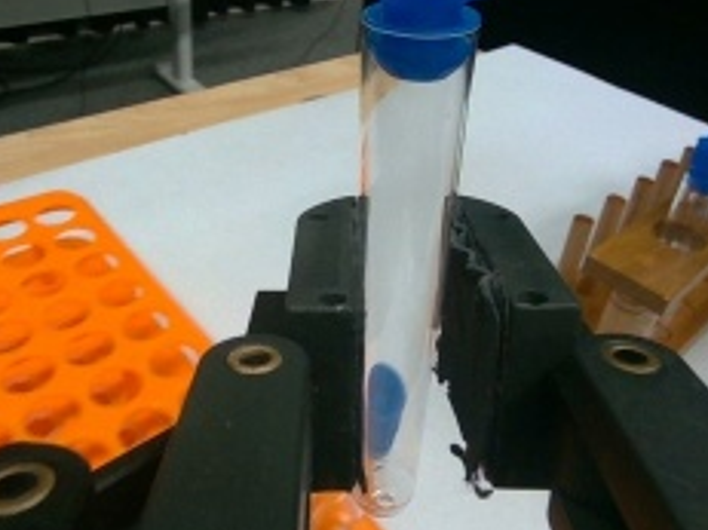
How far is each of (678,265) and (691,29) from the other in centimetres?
92.0

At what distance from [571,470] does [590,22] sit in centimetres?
123.4

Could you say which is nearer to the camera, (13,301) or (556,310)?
(556,310)

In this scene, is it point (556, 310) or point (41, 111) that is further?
point (41, 111)

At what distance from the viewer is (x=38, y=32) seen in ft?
6.73

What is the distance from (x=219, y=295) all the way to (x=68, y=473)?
290mm

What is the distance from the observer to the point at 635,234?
0.915 feet

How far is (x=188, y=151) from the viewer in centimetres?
46.0

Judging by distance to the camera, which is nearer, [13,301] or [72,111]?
[13,301]

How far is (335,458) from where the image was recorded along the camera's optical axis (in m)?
0.09

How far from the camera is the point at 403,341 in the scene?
8.9 centimetres

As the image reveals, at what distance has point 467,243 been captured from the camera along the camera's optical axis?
3.67 inches

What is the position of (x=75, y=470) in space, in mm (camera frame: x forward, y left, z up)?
(62, 26, -19)

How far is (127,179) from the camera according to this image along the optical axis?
42.4 cm

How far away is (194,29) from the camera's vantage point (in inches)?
92.65

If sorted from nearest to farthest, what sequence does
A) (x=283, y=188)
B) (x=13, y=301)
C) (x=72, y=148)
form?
(x=13, y=301)
(x=283, y=188)
(x=72, y=148)

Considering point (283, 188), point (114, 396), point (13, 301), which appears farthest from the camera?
point (283, 188)

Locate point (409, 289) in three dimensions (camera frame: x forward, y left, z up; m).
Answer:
(0.084, -0.007, -0.003)

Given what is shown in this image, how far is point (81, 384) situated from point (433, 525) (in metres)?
0.14

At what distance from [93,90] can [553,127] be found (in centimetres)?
165.7

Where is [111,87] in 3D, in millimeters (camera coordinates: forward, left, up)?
(1917, 713, 523)

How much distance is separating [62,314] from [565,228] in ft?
1.02

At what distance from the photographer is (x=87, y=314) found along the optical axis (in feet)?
0.86
